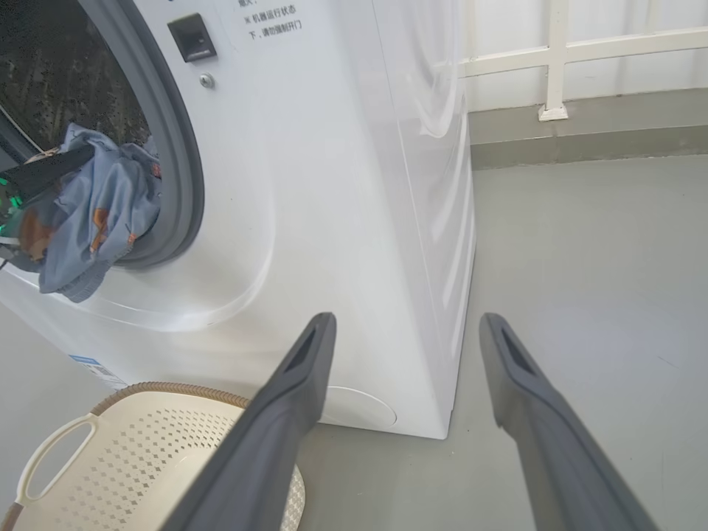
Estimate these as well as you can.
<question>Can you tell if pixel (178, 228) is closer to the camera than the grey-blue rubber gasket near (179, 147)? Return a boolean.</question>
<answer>false</answer>
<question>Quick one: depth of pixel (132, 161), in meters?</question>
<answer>0.334</answer>
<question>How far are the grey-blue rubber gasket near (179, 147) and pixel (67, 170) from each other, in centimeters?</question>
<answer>13.3</answer>
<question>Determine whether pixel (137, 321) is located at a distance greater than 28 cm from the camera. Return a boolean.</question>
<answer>true</answer>
